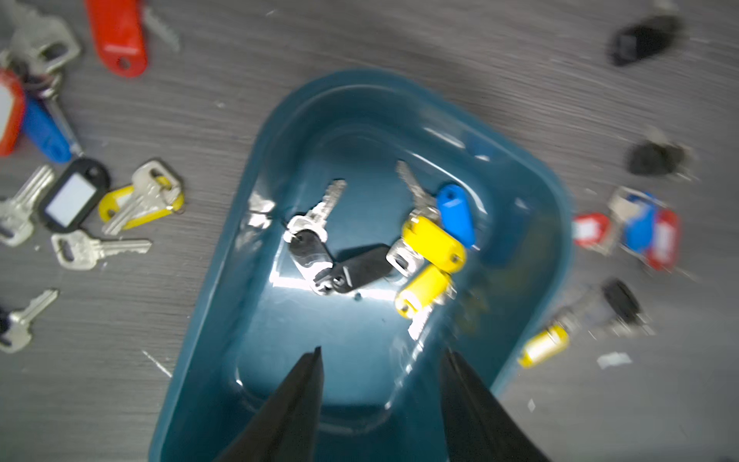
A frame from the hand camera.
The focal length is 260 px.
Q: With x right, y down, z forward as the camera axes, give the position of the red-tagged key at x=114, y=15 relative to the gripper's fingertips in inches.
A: -5.3, -5.9, 1.5
